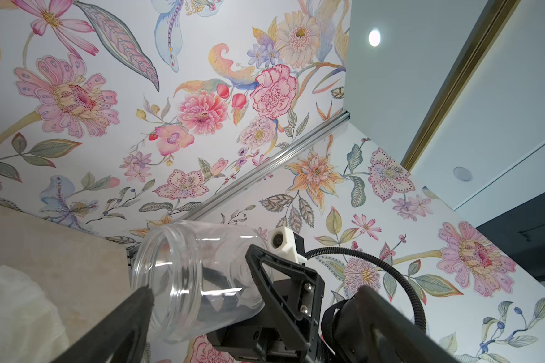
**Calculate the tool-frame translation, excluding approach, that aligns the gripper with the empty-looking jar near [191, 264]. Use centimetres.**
Go 4.5 centimetres to the left and 2.6 centimetres down.

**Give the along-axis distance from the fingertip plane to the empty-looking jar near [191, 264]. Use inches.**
1.7 inches.

